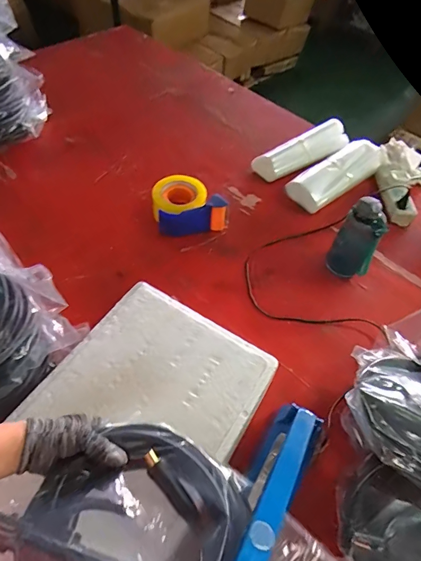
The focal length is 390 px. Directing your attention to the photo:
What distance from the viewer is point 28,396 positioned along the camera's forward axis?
548 mm

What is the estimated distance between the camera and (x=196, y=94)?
1.092 m

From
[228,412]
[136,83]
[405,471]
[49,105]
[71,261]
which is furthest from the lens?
[136,83]

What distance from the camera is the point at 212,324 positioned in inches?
25.63

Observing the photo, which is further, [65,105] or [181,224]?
[65,105]

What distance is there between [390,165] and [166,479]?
0.852m

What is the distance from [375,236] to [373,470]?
0.385 m

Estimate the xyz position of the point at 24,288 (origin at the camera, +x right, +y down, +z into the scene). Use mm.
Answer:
(-265, 12, 551)

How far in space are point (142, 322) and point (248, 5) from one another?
1.937 meters

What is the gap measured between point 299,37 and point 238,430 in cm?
224.5

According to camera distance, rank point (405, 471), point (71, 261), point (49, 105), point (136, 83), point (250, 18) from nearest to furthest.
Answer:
1. point (405, 471)
2. point (71, 261)
3. point (49, 105)
4. point (136, 83)
5. point (250, 18)

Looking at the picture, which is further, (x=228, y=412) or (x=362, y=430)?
(x=228, y=412)

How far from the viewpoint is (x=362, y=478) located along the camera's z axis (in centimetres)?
49.6

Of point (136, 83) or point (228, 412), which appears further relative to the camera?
point (136, 83)

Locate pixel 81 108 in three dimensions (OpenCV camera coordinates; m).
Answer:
(-0.325, -0.435, 0.981)

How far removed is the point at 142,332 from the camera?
0.620 meters

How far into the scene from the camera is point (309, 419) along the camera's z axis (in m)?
0.511

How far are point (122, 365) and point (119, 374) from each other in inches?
0.58

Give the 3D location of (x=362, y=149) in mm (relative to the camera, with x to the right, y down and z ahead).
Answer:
(359, -310, 917)

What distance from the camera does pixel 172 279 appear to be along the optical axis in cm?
79.1

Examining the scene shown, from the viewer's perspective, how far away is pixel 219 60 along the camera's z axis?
179.7 centimetres

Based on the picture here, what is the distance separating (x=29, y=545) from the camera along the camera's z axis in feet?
1.203

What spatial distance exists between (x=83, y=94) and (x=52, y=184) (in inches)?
9.74
